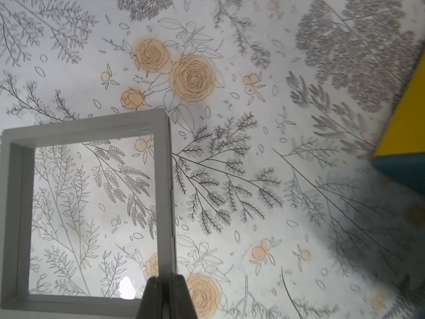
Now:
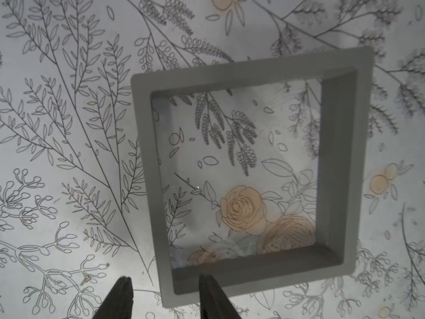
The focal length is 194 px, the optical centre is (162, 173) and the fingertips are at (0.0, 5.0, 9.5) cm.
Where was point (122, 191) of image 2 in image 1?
[81, 255]
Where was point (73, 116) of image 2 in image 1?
[54, 209]
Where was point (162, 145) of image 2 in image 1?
[107, 226]
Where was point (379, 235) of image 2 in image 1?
[268, 292]
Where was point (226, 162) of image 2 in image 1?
[148, 237]
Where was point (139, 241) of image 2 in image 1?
[91, 289]
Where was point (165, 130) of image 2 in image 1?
[109, 216]
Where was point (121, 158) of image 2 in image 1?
[81, 234]
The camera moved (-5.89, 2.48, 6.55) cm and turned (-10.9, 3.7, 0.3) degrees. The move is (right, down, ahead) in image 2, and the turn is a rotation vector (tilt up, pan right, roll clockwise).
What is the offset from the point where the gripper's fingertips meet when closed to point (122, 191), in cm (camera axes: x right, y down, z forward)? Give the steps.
In image 1: (81, 255)
Lens distortion: small
With the camera's turn undone = (81, 255) rotated by (10.9, -3.7, -0.3) degrees = (72, 216)
Disparity in x = 72 - 122 = -50 px
Pixels from centre = 72 - 162 = -90 px
Depth = (focal length * move right - pixels from centre * move ahead) / disparity = (194 * (-5.89) - (-90) * 6.55) / (-50) = (-1142.66 - (-589.5)) / (-50) = -553.16 / (-50) = 11.1 cm
Right of the camera = (x - centre x) * depth / focal length = (122 - 162) * 11.1 / 194 = -2.3 cm
Down from the camera = (y - centre y) * depth / focal length = (191 - 173) * 11.1 / 194 = 1.0 cm
Offset = (right, down, depth) - fingertips = (-2.3, 1.0, 11.1) - (0.0, 5.0, 9.5) = (-2.3, -4.0, 1.6) cm
Is that point where the fingertips would close? no
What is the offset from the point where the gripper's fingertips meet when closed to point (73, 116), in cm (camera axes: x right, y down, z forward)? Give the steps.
In image 1: (54, 209)
Lens distortion: small, but non-square pixels can throw off triangulation
Estimated depth ~ 10.0 cm
Right of the camera = (x - centre x) * depth / focal length = (73 - 162) * 10.0 / 194 = -4.6 cm
Down from the camera = (y - centre y) * depth / focal length = (116 - 173) * 10.0 / 194 = -2.9 cm
Offset = (right, down, depth) - fingertips = (-4.6, -2.9, 10.0) - (0.0, 5.0, 9.5) = (-4.6, -7.9, 0.5) cm
Is that point where the fingertips would close? no
